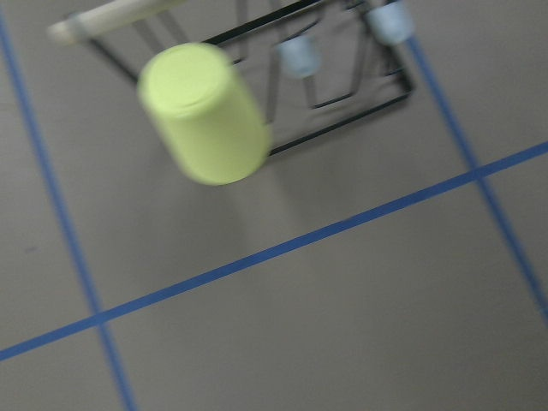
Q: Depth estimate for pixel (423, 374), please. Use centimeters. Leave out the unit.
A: 37.1
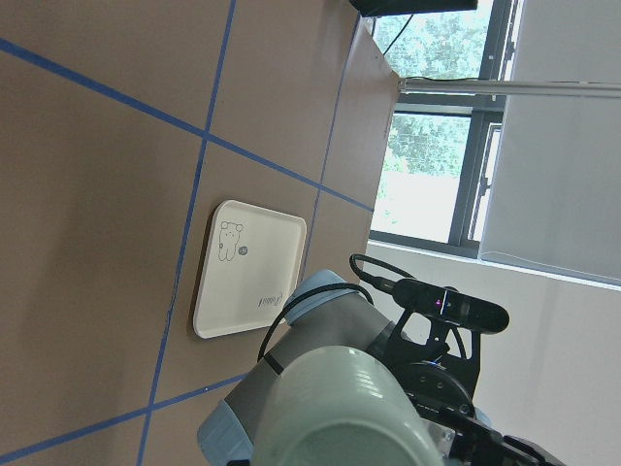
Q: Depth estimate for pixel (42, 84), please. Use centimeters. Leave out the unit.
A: 42.8
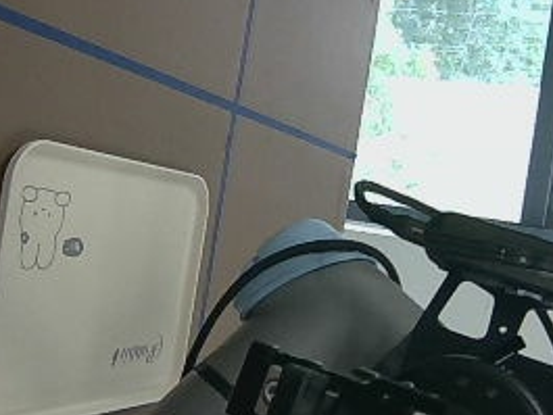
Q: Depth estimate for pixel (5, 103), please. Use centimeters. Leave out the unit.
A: 68.5
